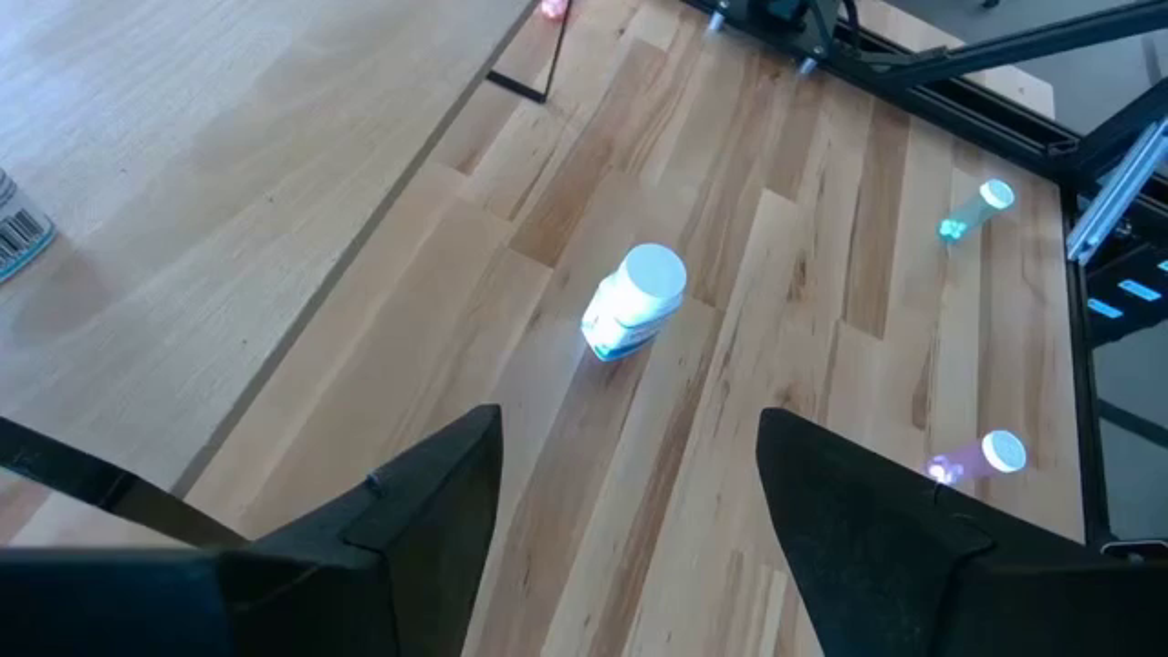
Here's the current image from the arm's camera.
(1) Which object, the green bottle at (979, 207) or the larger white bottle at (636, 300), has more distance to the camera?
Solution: the green bottle
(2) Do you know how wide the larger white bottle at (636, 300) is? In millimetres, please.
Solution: 47 mm
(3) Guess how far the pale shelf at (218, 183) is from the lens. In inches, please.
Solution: 9.3 in
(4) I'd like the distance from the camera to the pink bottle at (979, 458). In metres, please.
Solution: 0.392 m
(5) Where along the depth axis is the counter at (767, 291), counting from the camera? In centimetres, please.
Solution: 47.0 cm
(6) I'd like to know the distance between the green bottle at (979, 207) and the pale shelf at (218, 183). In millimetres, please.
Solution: 565 mm
